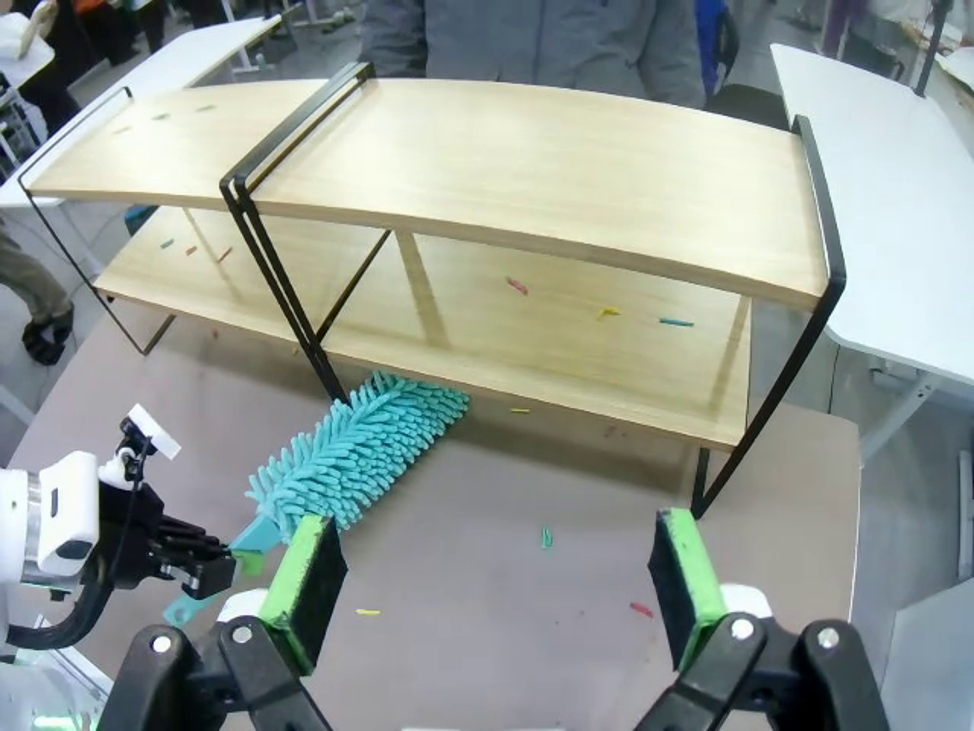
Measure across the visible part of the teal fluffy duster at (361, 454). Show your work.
True size ~ 9.5 cm
Opposite edges: (325, 418), (391, 484)
Apparent size = sqrt((391 - 325)**2 + (484 - 418)**2) = 93 px
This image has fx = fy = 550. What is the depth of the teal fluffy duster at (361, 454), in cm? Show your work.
Distance = focal length * true size / apparent size = 550 * 9.5 / 93 = 56.2 cm
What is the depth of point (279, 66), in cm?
292.9
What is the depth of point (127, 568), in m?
0.32
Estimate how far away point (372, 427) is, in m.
0.55
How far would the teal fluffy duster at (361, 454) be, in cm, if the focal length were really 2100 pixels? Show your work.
Distance = focal length * true size / apparent size = 2100 * 9.5 / 93 = 214.5 cm
